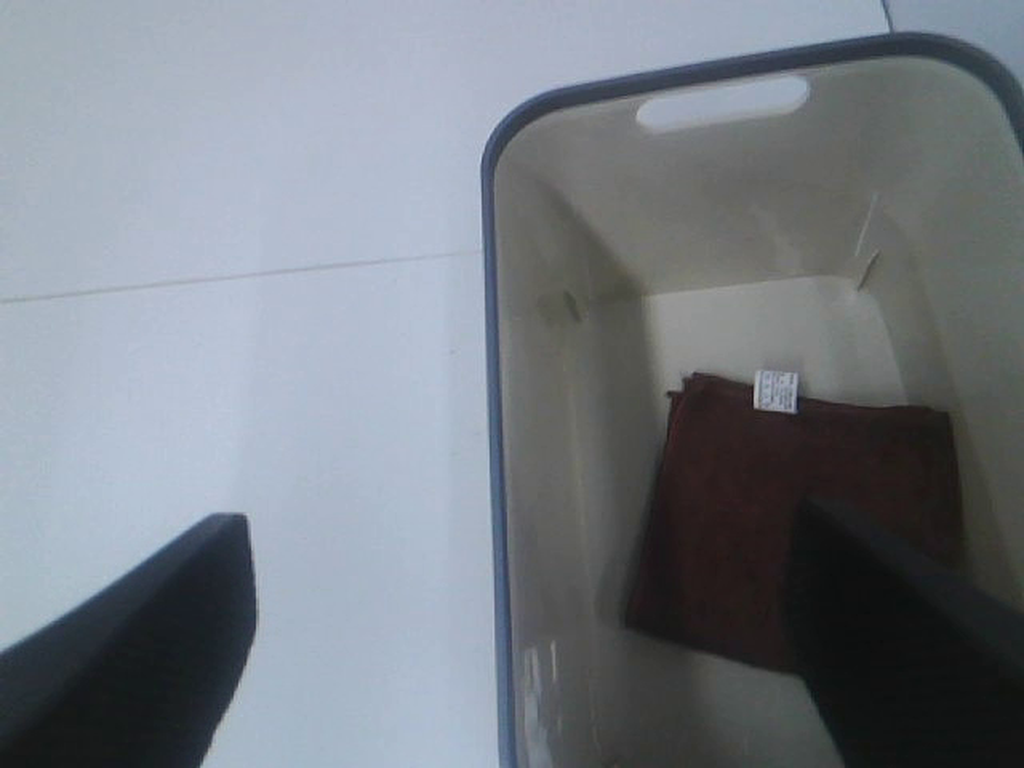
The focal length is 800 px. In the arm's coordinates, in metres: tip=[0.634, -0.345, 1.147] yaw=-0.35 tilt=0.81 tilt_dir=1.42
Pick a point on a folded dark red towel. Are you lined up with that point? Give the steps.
Folded dark red towel: at (768, 512)
Going straight down, the gripper lands at: (626, 682)
Offset right in the image ≈ 0.093 m
Offset up in the image ≈ 0.095 m
Image right, in the arm's axes = (cos(yaw), sin(yaw)) = (cos(-0.35), sin(-0.35)) = (0.939, -0.343)
Image up, in the arm's axes = (-sin(yaw), cos(yaw)) = (0.343, 0.939)
Move = offset right × image right + offset up × image up = 0.093 × (0.939, -0.343) + 0.095 × (0.343, 0.939) = (0.120, 0.057) m
New position = tip + move = (0.634, -0.345) + (0.120, 0.057) = (0.754, -0.288) m
Distance to move = √(0.120² + 0.057²) = 0.133 m
Lined up (within 0.02 m)? 0.133 ≥ 0.02, so no
